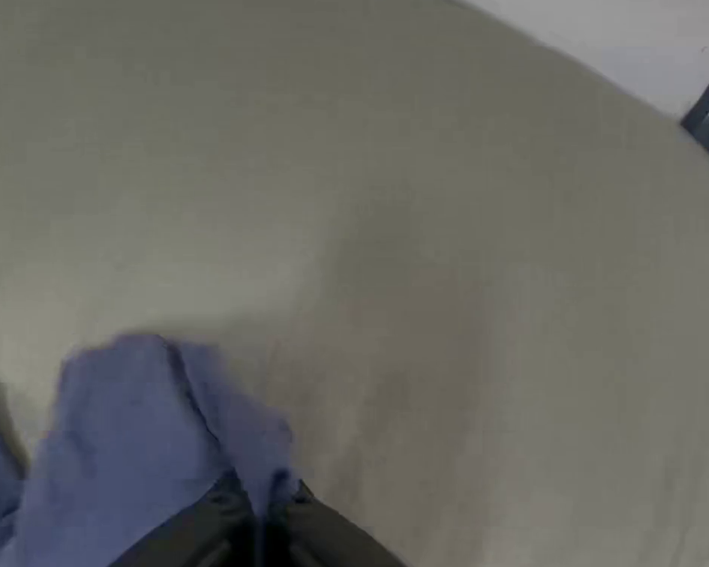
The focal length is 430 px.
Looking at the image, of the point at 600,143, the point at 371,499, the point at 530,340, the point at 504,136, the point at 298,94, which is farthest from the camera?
the point at 600,143

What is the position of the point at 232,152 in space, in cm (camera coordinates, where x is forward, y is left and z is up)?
(29.1, 8.6, 9.6)

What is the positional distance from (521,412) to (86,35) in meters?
0.513

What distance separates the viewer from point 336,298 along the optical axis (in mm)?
257

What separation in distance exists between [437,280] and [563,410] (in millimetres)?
122

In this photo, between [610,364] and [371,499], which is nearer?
[371,499]

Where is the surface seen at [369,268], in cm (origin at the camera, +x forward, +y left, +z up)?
(27.2, -1.0, 0.9)

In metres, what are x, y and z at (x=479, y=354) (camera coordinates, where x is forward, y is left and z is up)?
(0.263, -0.080, -0.044)

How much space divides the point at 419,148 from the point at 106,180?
24.2cm

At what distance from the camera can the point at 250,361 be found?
0.227 metres

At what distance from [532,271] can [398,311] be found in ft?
0.386

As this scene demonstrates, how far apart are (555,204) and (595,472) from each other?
218 mm

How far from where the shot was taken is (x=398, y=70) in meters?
0.392

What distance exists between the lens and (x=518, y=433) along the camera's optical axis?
0.245m

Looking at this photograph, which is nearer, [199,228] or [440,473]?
[440,473]

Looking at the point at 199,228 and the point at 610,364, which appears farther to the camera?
the point at 610,364

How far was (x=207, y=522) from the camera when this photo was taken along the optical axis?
76 millimetres

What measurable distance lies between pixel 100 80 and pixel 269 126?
16.4 cm

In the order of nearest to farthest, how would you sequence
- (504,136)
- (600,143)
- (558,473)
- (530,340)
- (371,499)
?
(371,499) < (558,473) < (530,340) < (504,136) < (600,143)

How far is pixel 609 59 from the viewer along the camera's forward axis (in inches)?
22.55

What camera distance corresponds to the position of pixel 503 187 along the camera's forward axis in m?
0.340

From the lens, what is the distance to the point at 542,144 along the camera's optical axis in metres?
0.392

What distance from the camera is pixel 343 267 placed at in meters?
0.268
